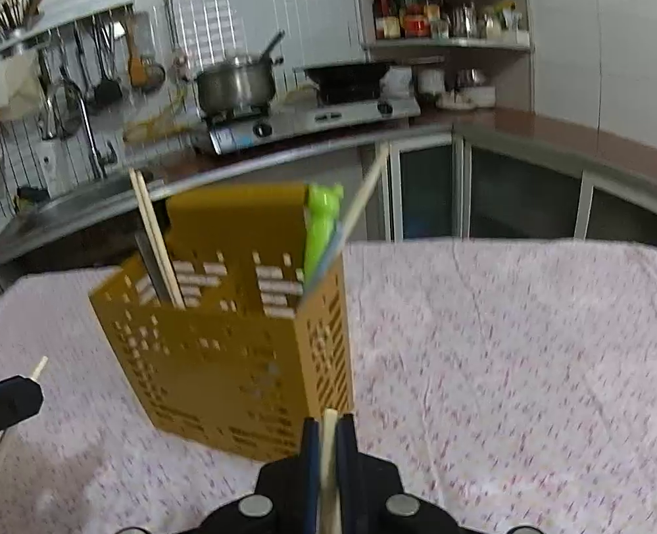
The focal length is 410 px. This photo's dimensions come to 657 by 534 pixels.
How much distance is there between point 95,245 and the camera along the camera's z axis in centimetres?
97.4

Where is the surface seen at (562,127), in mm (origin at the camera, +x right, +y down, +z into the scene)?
(868, -554, 1276)

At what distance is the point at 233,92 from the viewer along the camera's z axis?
43.80 inches

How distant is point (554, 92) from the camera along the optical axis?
4.672 feet

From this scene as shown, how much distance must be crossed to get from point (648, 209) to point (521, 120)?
73.0cm

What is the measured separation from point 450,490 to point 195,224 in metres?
0.24

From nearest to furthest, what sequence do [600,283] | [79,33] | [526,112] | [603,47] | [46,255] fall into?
[600,283], [46,255], [79,33], [603,47], [526,112]

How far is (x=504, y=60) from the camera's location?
156.6cm

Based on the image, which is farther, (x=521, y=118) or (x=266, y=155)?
(x=521, y=118)

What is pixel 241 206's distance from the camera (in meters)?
0.25

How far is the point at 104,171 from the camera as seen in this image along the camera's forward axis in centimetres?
122.8

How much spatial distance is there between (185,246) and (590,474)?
1.077 feet

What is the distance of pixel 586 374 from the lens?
0.922 feet

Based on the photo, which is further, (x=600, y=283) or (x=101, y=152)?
(x=101, y=152)

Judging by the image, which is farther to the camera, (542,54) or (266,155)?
(542,54)

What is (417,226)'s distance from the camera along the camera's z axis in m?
1.43

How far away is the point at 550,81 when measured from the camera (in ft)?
4.65

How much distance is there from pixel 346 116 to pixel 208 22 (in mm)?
712

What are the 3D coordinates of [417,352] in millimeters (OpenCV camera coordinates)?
(77, 72, 335)

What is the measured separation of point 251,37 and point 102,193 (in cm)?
85.3

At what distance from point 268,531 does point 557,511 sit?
218 millimetres

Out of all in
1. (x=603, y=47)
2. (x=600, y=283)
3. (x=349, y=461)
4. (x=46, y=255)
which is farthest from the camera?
(x=603, y=47)

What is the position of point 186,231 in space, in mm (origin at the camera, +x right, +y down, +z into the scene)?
(-100, -27, 274)
